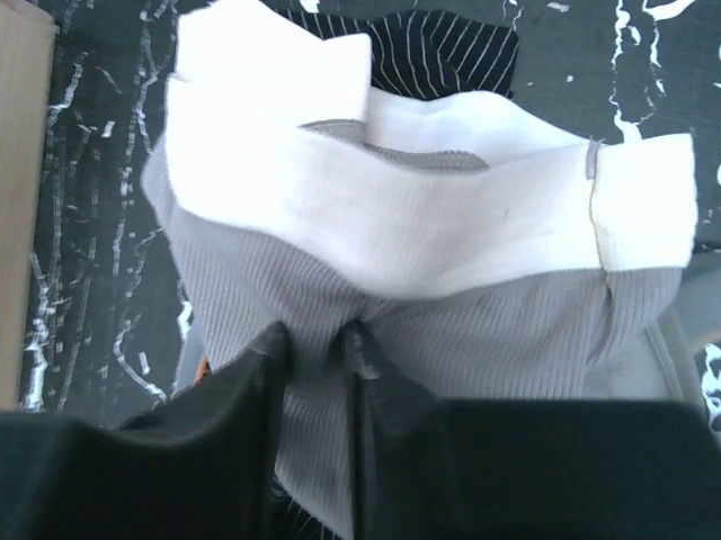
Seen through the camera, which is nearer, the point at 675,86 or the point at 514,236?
the point at 514,236

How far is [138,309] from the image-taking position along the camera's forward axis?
9.13 inches

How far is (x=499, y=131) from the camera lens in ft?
0.49

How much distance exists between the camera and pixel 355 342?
0.12 metres

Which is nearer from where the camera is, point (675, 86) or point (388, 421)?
point (388, 421)

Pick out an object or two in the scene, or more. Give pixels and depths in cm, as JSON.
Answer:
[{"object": "plain beige-grey ribbed cloth underwear", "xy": [446, 326], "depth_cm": 14.4}]

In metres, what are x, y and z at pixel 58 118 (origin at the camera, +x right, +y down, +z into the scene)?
(-0.151, -0.076, 0.236)

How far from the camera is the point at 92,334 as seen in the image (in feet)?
0.79

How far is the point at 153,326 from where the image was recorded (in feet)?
0.76

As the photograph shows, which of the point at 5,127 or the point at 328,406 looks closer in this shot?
the point at 328,406

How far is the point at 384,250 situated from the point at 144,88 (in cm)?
15.8

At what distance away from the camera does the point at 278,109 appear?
0.15 m

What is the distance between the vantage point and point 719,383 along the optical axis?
0.18 m

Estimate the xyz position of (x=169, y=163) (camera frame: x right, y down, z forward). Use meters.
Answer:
(-0.060, -0.033, 0.149)

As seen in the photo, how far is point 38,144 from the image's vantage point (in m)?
0.24

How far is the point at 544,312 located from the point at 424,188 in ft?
0.16

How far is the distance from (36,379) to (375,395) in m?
0.24

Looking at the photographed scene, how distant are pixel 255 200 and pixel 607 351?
0.11m
